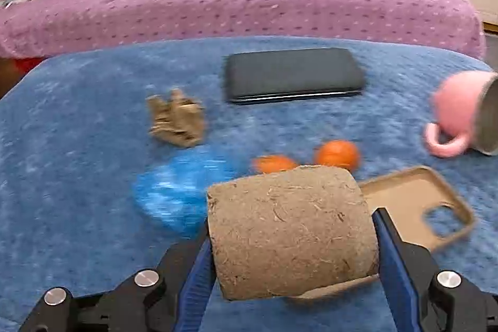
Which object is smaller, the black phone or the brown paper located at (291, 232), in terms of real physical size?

brown paper

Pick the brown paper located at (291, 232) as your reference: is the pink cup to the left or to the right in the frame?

right

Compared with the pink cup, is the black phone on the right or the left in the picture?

left

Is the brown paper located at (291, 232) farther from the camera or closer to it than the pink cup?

closer

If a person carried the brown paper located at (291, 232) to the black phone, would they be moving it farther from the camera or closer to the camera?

farther

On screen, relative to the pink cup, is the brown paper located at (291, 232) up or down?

down

